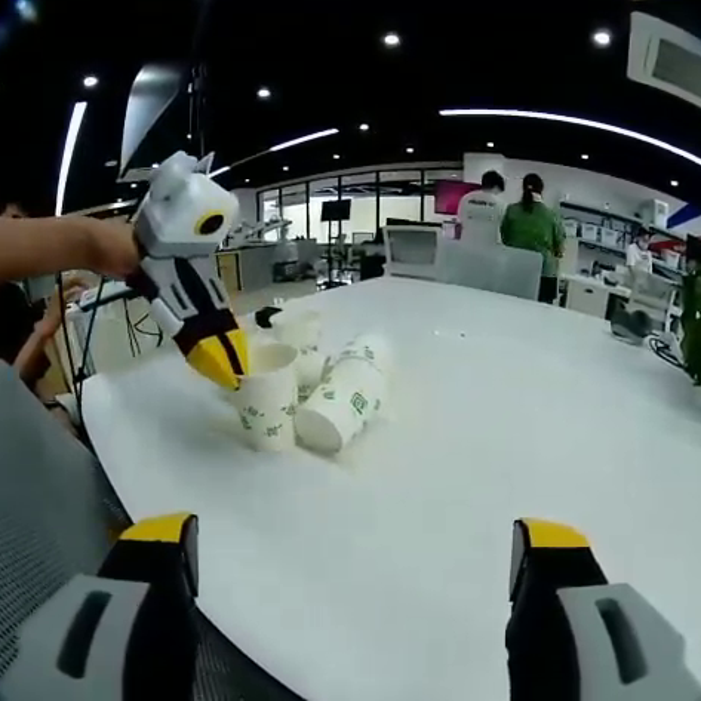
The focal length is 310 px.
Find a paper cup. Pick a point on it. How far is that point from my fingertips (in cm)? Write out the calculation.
Where the fingertips would meet: pixel (378, 484), depth ≈ 12.8 cm
Paper cup: pixel (264, 400), depth ≈ 24.8 cm
Forward = object depth − fingertip depth = 24.8 − 12.8 = 12.0 cm
Right of the fingertips ≈ -8.4 cm
Down from the fingertips ≈ -2.0 cm
Total distance = √(forward² + right² + down²) = √(12.0² + (-8.4)² + (-2.0)²) = 14.8 cm
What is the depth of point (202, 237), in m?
0.23
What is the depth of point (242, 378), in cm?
24.0
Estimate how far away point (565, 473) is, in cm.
22.0
